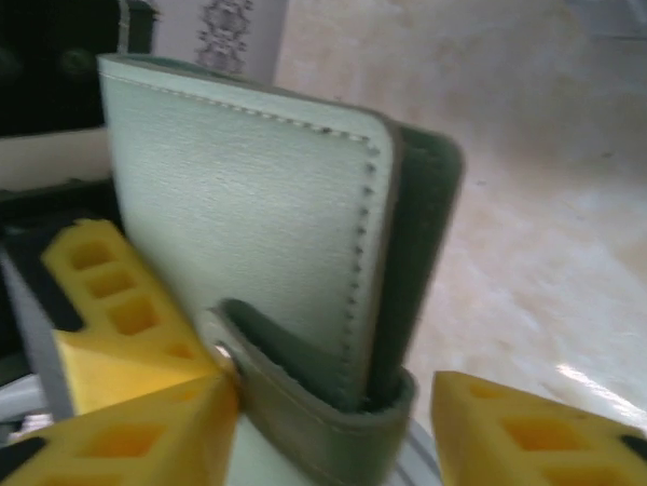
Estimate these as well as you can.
Please estimate the fingertips' distance from the wallet at (245, 238). Use mm. Answer in JSON.
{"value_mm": 40}
